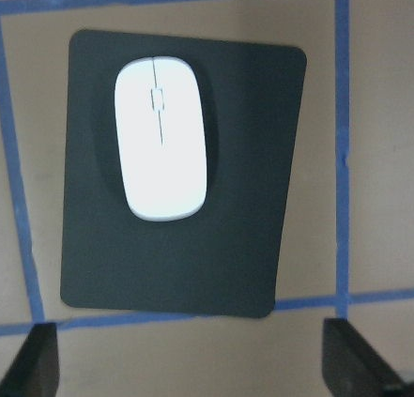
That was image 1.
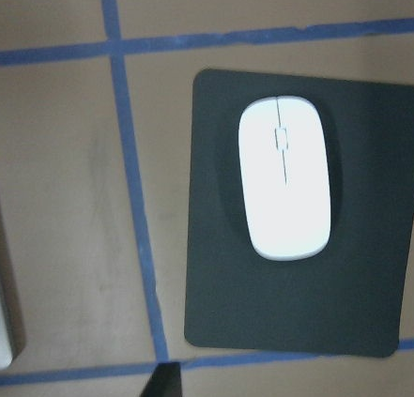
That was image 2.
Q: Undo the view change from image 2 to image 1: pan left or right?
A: left
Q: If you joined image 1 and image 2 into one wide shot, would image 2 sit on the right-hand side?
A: no
